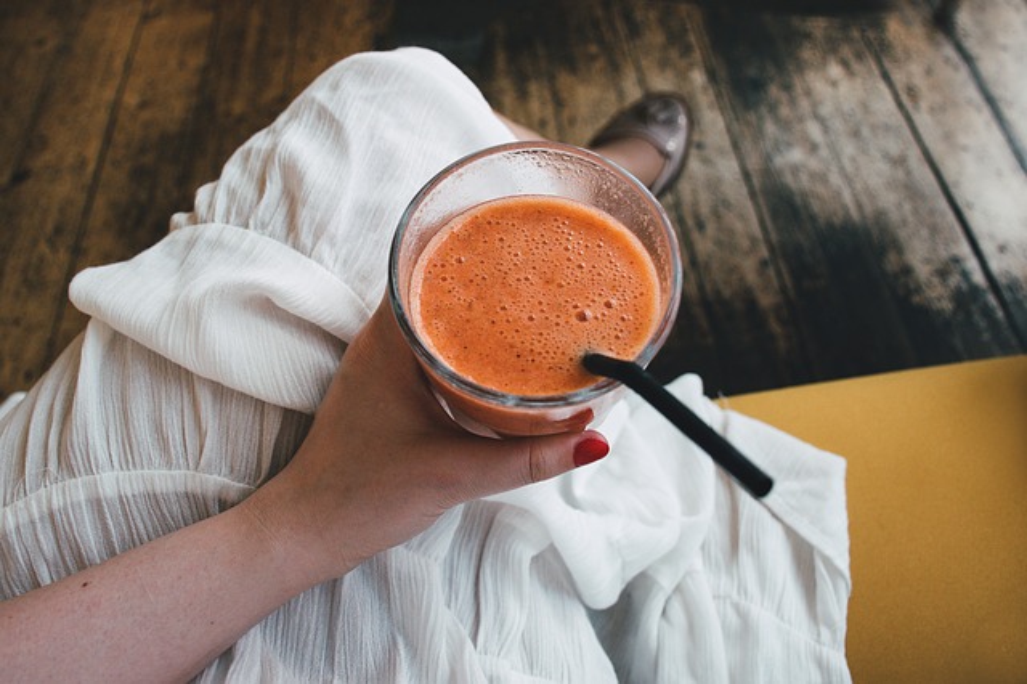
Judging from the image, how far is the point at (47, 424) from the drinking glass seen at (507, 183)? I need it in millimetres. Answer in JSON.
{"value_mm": 186}
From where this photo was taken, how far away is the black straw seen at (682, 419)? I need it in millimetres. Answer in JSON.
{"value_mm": 287}
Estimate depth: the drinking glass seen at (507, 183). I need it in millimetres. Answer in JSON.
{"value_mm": 355}
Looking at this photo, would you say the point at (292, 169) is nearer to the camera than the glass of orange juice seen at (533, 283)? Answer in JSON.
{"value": false}
